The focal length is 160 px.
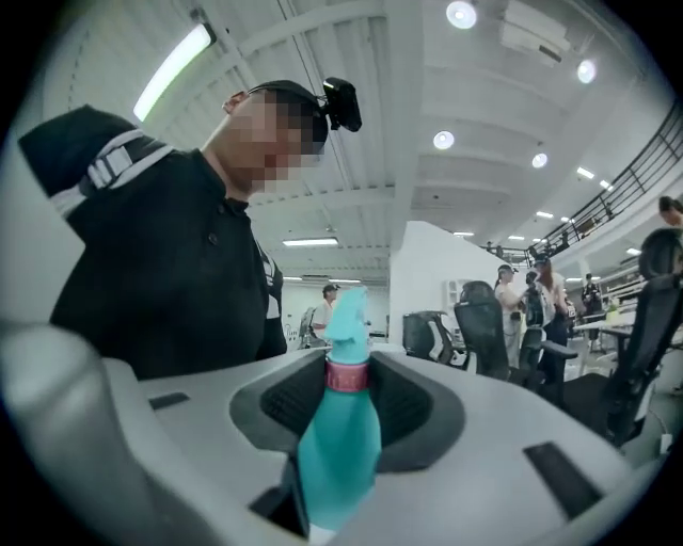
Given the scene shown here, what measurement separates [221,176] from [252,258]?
0.159m

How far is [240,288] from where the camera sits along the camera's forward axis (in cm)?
24.3

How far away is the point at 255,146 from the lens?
0.185m

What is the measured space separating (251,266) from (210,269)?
9.1 cm

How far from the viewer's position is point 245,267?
26.5 centimetres

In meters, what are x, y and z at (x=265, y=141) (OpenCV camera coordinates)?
(-0.119, -0.191, 0.182)

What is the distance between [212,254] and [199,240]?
3.0 centimetres

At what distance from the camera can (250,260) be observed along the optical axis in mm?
279

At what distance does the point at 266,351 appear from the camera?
353 mm

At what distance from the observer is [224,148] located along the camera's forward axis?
178mm

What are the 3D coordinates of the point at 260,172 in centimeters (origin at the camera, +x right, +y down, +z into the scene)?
(-14.5, -16.9, 22.7)

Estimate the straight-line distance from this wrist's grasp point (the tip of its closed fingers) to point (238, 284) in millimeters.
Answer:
222

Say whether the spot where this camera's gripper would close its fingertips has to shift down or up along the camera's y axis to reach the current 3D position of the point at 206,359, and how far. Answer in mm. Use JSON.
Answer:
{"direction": "down", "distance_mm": 73}

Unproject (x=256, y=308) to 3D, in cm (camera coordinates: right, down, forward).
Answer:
(-16.8, 6.8, 27.3)

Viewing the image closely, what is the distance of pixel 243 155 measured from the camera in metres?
0.191

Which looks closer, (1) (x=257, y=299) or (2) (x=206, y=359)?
(2) (x=206, y=359)

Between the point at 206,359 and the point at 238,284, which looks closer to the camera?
the point at 206,359

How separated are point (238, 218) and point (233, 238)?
46mm

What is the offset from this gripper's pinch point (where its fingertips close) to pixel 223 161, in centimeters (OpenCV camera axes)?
(-19.3, -23.3, 8.7)

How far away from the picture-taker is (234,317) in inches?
8.62

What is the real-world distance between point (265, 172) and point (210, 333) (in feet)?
0.871

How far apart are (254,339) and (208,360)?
0.090 meters

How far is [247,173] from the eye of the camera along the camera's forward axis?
0.223 meters
